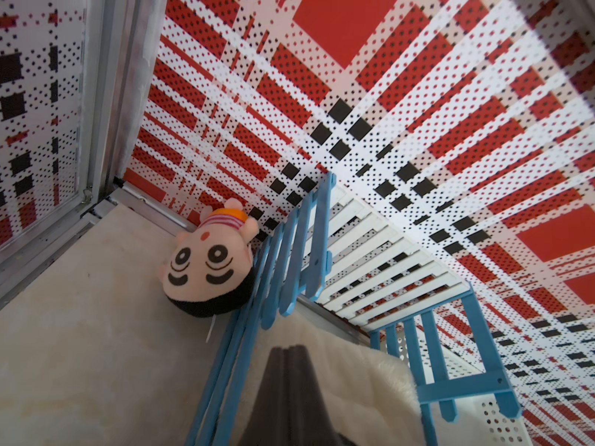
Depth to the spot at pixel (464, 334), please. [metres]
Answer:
Maybe 0.507 metres.
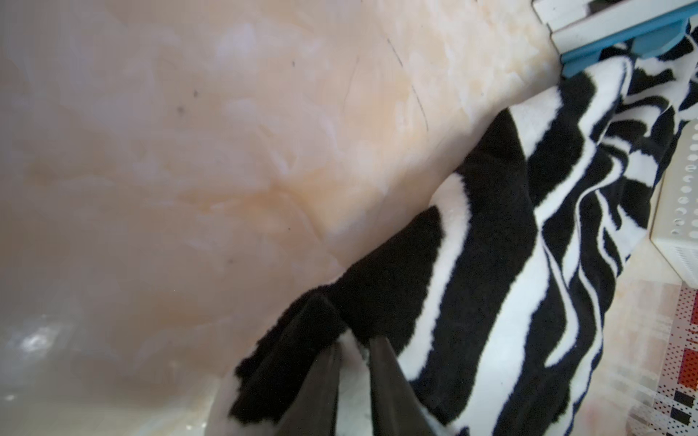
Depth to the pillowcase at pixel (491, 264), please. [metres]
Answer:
Maybe 0.133 metres.
